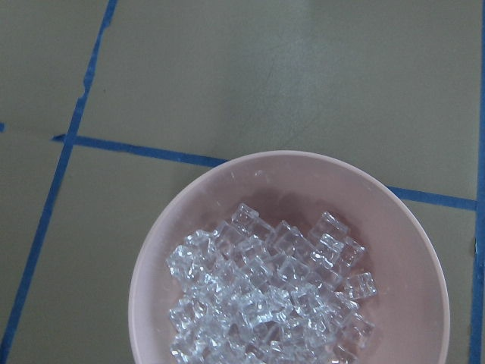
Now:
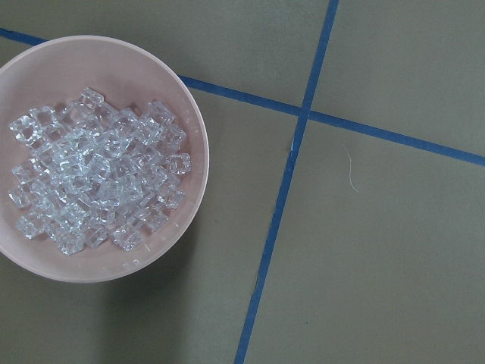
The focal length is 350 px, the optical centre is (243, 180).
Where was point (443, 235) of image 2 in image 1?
out of view
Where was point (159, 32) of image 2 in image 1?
[301, 132]
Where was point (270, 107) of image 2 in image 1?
[441, 203]
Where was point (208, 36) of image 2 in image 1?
[355, 131]
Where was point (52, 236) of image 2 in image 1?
out of view
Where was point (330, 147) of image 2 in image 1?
out of view
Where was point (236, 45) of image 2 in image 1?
[388, 137]
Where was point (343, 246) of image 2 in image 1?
out of view
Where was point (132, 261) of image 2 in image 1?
out of view
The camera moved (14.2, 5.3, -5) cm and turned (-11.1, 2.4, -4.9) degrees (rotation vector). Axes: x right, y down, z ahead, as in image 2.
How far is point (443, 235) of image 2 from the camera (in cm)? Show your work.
Match in image 1: out of view, so can't triangulate
Estimated depth ≈ 38.7 cm
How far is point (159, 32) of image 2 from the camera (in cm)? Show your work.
Match in image 1: (301, 132)
Lens distortion: small
Without the rotation = (301, 132) rotated by (11.1, -2.4, 4.9) degrees = (295, 66)
Disparity in x = 295 - 159 = 136 px
Pixels from centre = 295 - 243 = 52 px
Depth = (focal length * move right - pixels from centre * move ahead) / disparity = (350 * 14.2 - 52 * (-5)) / 136 = (4970 - (-260)) / 136 = 5230 / 136 = 38.5 cm
